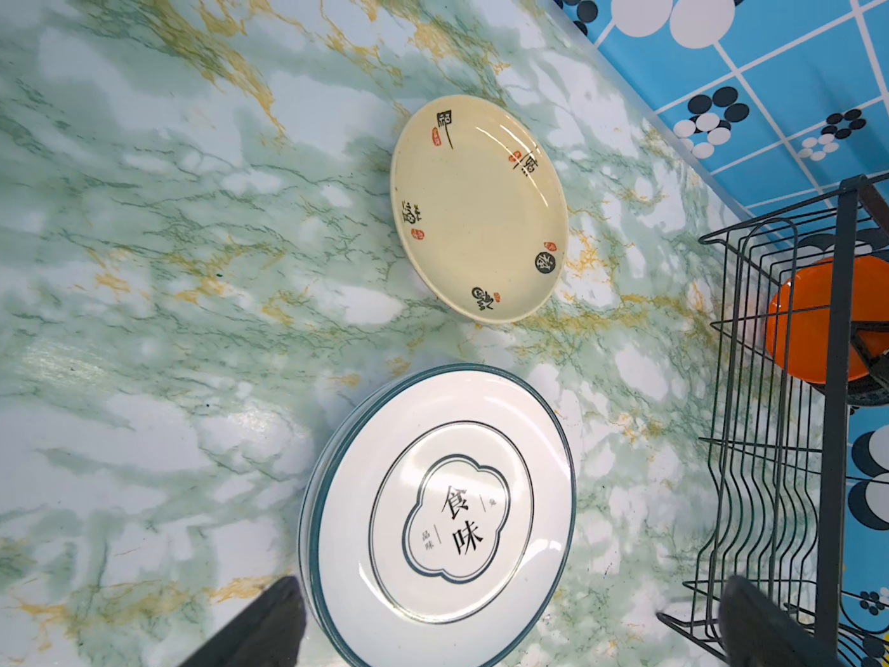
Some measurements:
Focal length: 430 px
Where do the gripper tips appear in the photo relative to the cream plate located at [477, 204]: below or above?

below

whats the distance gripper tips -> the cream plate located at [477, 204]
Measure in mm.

280 mm

